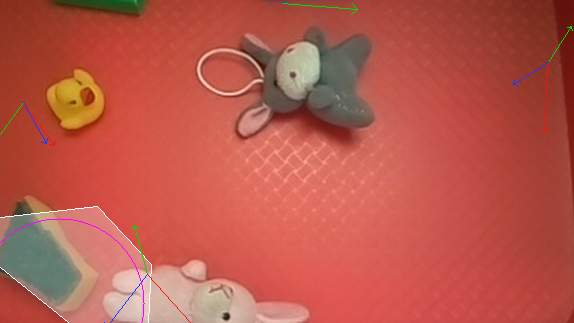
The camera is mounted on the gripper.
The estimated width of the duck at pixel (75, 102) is 3.2 cm.
